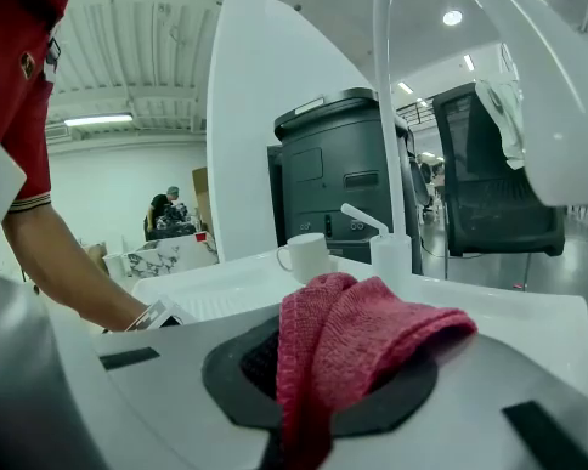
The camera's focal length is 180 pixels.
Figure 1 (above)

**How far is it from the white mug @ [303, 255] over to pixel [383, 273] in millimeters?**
Roughly 186 millimeters in a straight line.

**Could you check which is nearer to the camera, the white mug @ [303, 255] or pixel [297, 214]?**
The white mug @ [303, 255] is the nearer one.

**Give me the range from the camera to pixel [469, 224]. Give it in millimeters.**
Looks like 479 millimeters.

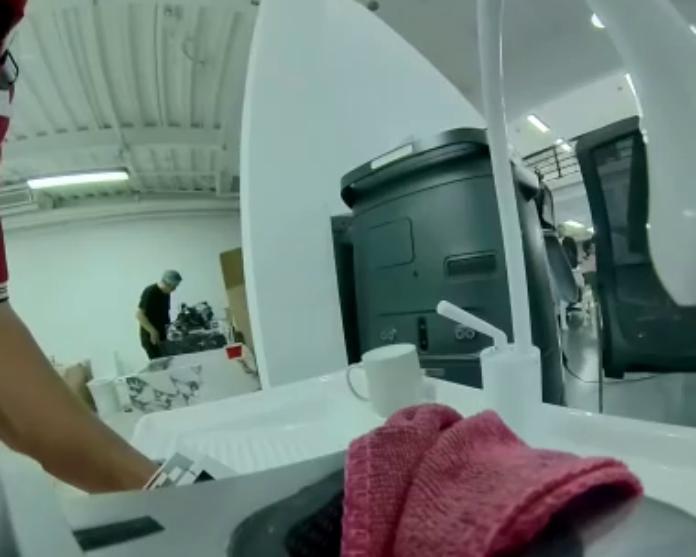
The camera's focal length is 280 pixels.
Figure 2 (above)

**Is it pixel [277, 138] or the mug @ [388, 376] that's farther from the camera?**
Pixel [277, 138] is the farther one.

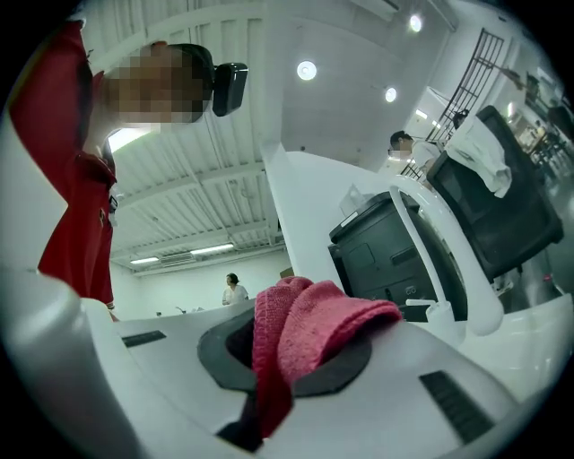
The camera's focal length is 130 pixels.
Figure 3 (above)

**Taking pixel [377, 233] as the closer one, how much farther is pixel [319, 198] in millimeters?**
That's about 1635 millimeters.

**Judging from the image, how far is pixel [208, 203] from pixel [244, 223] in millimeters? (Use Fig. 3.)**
It's about 1195 millimeters.

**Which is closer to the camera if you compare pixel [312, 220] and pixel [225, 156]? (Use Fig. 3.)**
That would be pixel [312, 220].

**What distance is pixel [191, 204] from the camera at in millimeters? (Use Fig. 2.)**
3595 millimeters or so.

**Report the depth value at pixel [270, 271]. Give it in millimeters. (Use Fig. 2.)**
Roughly 789 millimeters.

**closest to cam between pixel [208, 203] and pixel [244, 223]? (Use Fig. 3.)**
It looks like pixel [208, 203] is nearer.

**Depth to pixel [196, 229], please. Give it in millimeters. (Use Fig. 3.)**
Somewhere near 3173 millimeters.

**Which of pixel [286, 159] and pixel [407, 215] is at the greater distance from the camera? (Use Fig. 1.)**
That's pixel [286, 159].

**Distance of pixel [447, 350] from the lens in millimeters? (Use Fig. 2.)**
The camera is 631 millimeters from pixel [447, 350].

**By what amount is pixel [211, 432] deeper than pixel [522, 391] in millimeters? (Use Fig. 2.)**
Pixel [211, 432] sits 241 millimeters further back.

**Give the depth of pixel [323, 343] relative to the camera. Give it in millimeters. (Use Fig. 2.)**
Estimated at 827 millimeters.

